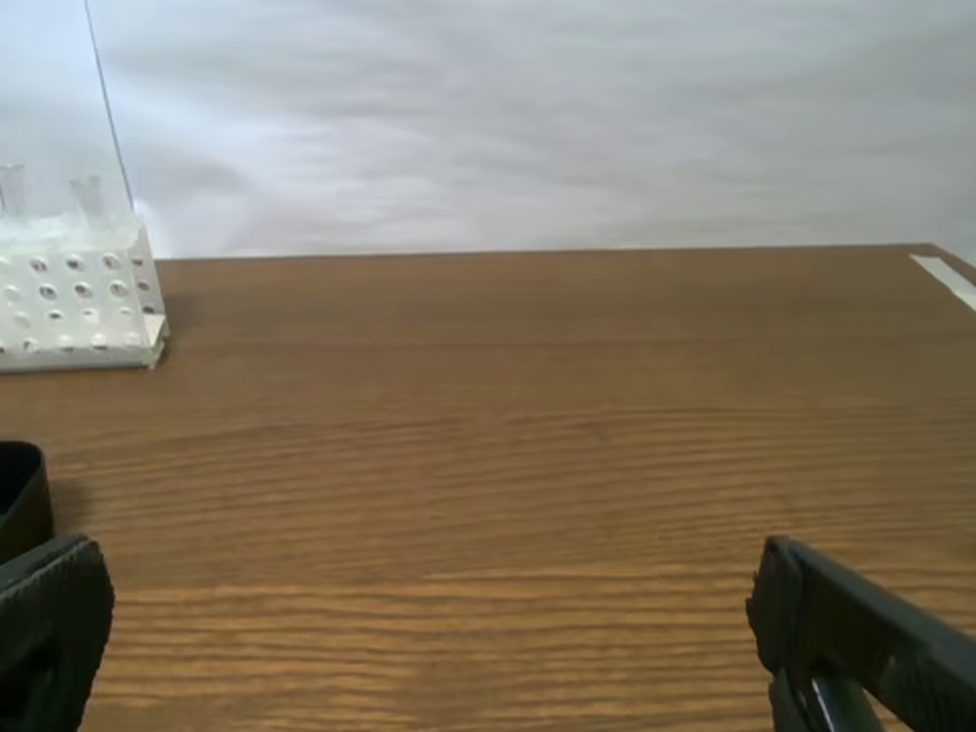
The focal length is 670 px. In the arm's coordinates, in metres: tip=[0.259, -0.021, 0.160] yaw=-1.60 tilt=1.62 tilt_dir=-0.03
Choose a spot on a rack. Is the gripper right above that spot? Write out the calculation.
Rack: pixel (1, 295)
Spot straight below the gripper: below the image
Offset right in the image ≈ -0.295 m
Offset up in the image ≈ 0.300 m
Image right, in the arm's axes = (cos(yaw), sin(yaw)) = (cos(-1.60), sin(-1.60)) = (-0.029, -1.000)
Image up, in the arm's axes = (-sin(yaw), cos(yaw)) = (1.000, -0.029)
Move = offset right · image right + offset up · image up = -0.295 · (-0.029, -1.000) + 0.300 · (1.000, -0.029) = (0.309, 0.286) m
Goal = tip + move = (0.259, -0.021) + (0.309, 0.286) = (0.568, 0.265) m
Distance to move = √(0.309² + 0.286²) = 0.421 m
Lined up (within 0.02 m)? 0.421 ≥ 0.02, so no
